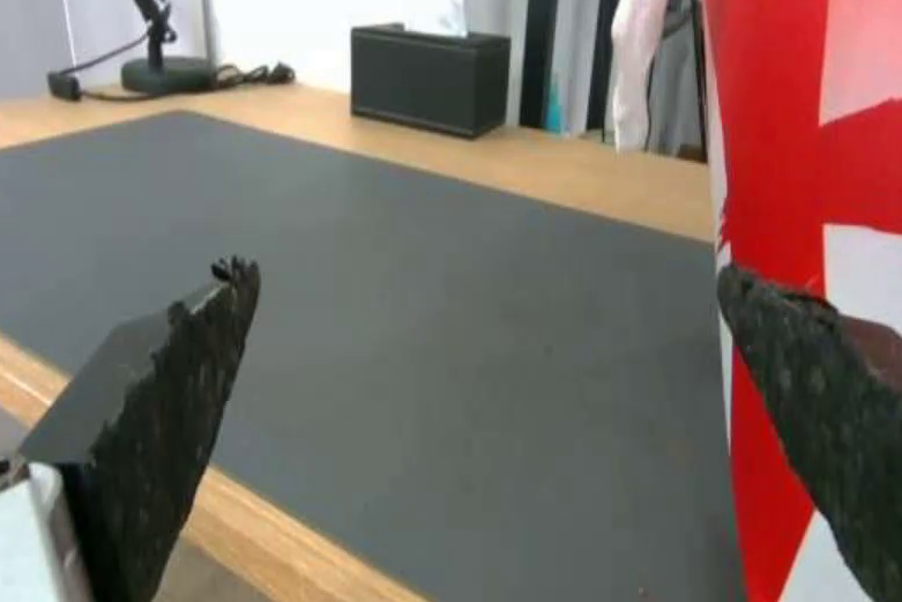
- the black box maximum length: 22.3 centimeters
